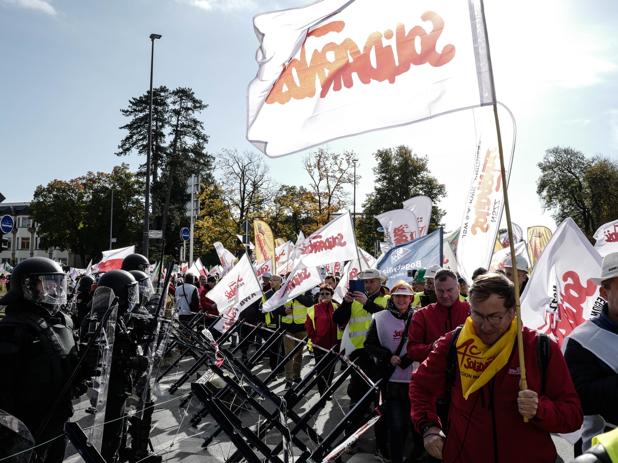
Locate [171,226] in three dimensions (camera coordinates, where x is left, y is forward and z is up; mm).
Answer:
(13582, 51355, 518)

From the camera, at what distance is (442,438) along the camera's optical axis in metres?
2.83

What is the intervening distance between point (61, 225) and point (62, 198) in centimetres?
386

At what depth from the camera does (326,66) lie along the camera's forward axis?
12.7ft

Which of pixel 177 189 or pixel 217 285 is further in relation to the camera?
pixel 177 189

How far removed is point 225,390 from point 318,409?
124 cm

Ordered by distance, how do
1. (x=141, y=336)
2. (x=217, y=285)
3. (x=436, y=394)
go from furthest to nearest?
(x=217, y=285), (x=141, y=336), (x=436, y=394)

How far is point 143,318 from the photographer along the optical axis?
5992mm

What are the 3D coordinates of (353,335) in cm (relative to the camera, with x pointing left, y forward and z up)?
(-58, 662, -137)

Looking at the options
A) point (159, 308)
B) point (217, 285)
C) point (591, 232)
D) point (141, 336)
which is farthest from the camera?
point (591, 232)

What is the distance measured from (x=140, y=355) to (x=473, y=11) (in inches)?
177

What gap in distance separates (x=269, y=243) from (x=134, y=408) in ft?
36.8

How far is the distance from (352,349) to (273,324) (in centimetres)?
513

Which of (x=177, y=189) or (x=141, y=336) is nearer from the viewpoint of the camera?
(x=141, y=336)

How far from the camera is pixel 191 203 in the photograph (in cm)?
2898

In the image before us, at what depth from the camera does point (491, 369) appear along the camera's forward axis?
267 centimetres

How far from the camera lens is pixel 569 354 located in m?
2.77

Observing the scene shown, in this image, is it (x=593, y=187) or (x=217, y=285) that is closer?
(x=217, y=285)

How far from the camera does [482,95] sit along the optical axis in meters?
3.04

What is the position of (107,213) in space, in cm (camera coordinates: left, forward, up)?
(2634, 6841, 239)

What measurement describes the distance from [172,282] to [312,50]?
17.1 meters

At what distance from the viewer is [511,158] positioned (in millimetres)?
5160

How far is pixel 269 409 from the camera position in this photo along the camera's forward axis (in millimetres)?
7826
